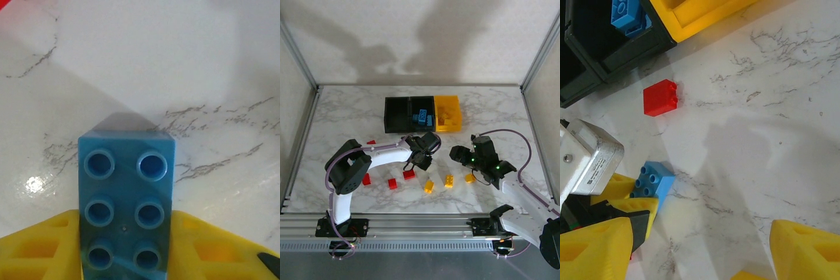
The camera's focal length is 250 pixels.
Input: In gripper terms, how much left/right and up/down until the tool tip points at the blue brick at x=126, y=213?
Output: 0.1 centimetres to the right and 1.3 centimetres up.
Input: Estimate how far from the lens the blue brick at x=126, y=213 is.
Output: I'd estimate 8.2 centimetres.
